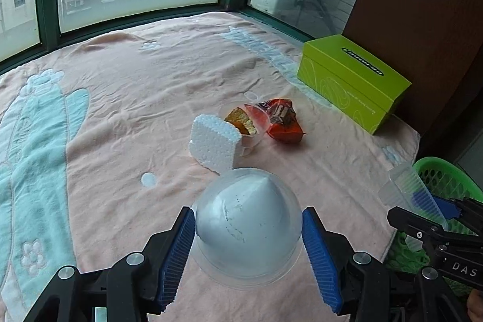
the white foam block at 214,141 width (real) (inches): 2.4
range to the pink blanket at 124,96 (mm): 353
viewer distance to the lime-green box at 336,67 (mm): 416
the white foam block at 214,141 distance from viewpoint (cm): 25.9
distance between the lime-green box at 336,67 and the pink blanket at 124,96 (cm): 37.6
